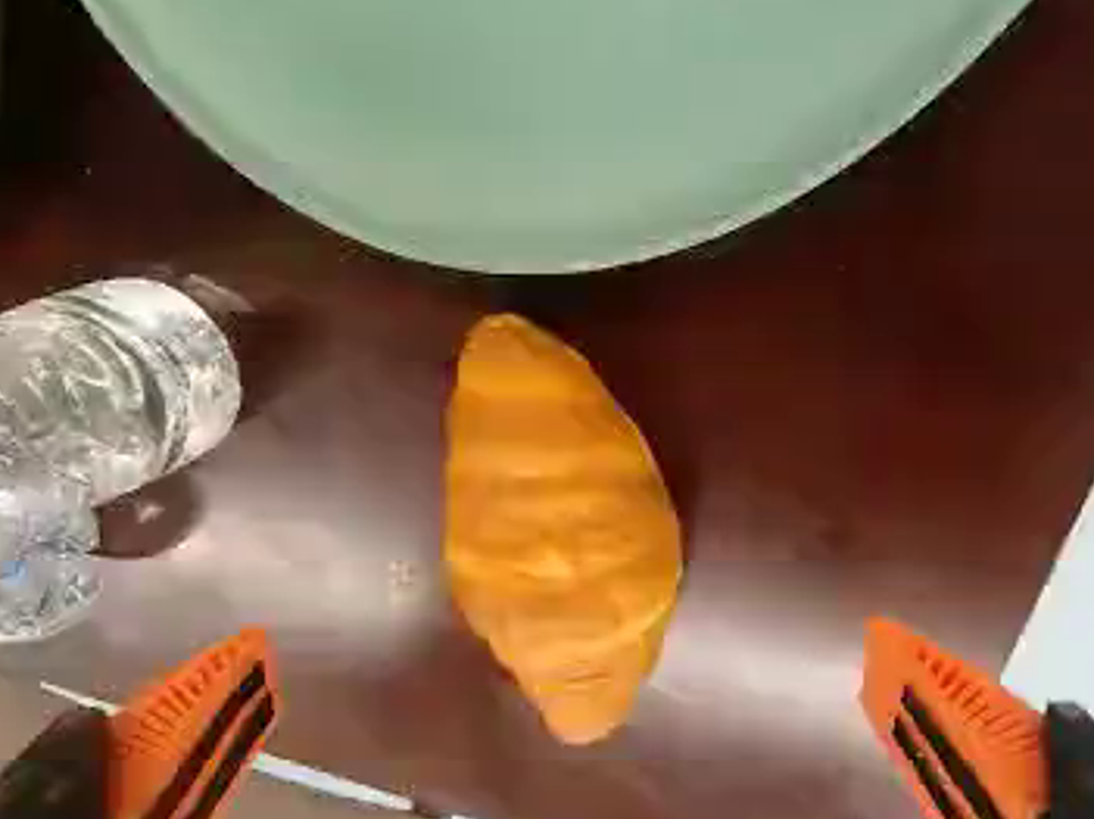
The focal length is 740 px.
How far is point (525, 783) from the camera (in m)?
0.303
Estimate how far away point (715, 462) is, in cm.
21.3
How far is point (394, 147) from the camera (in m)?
0.184
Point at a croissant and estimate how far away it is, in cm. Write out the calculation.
Location: (562, 552)
Endpoints: (447, 529), (677, 529)
Size in the image = 677 - 447 = 230 px
Physical size ≈ 6.4 cm
Depth = focal length · physical size / size in the image = 740 · 6.4 / 230 = 20.6 cm
